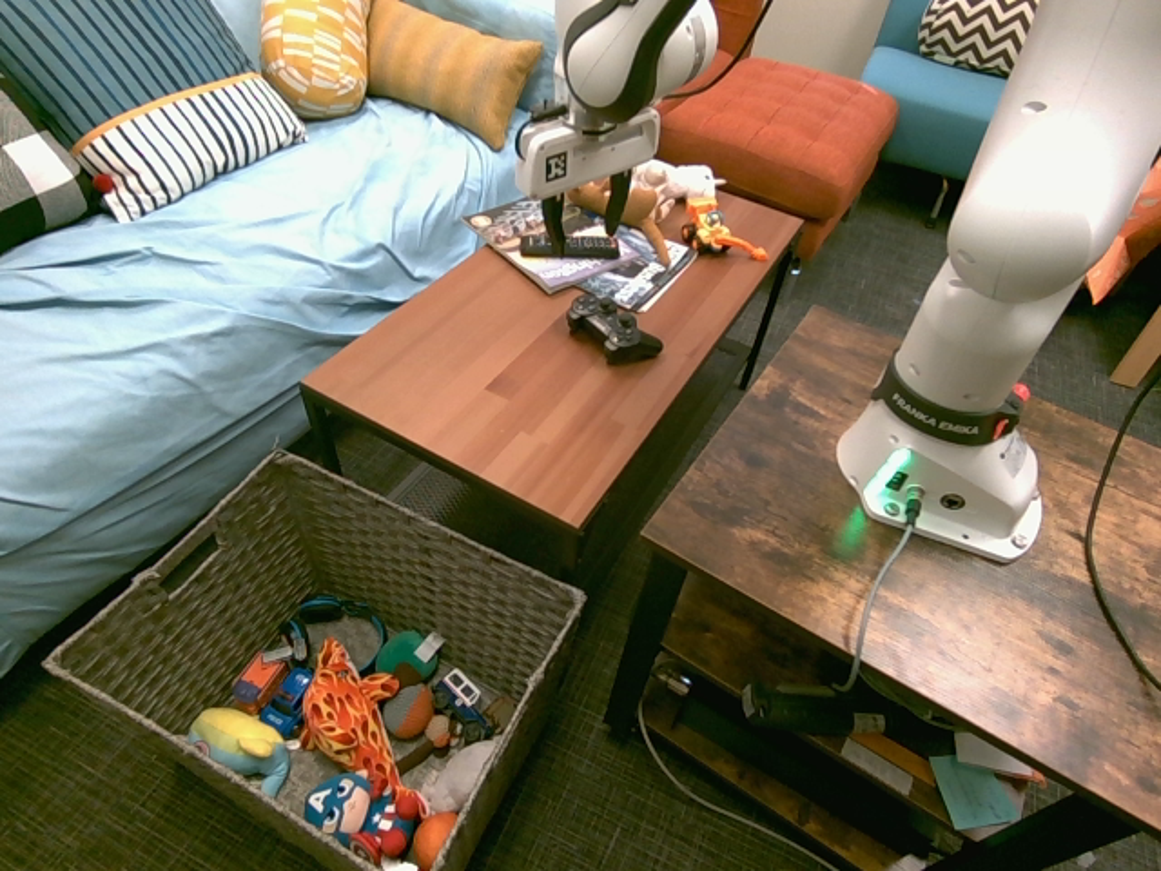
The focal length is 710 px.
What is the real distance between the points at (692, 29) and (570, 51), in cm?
12.9
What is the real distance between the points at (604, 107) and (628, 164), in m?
0.23
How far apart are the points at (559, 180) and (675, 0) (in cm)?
28.4
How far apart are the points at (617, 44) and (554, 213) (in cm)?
27.4
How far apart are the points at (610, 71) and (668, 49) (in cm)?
7.0
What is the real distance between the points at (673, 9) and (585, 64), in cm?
9.7
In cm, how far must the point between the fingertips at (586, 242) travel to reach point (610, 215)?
4.9
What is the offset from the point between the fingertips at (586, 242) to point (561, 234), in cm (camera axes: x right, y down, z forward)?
-3.3, 0.4, -5.1
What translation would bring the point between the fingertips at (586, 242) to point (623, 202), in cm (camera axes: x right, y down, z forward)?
4.9, -4.8, -1.9
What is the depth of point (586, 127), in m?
0.82
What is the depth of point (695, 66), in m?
0.73
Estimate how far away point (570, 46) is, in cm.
67.3
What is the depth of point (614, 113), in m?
0.69
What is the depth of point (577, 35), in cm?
66.5
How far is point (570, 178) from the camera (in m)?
0.87
